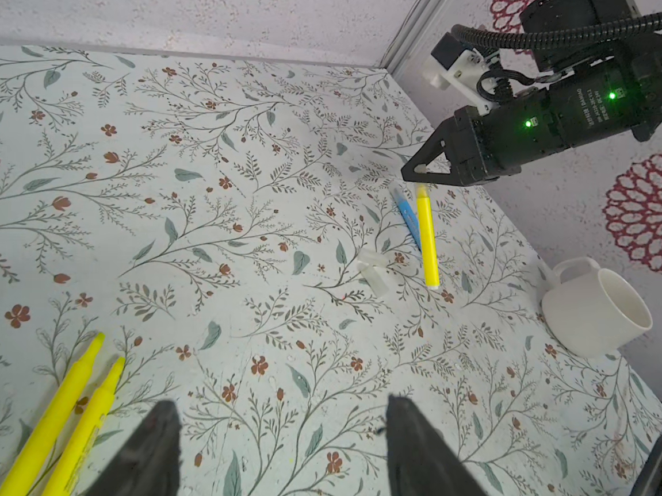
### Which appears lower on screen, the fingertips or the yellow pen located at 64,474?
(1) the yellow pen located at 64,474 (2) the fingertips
1

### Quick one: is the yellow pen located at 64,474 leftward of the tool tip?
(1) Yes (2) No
1

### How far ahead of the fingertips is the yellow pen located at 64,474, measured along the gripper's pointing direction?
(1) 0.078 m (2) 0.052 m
1

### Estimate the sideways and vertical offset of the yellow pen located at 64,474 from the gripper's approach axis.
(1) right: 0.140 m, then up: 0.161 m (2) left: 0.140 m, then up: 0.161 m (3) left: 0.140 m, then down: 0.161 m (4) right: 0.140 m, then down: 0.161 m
3

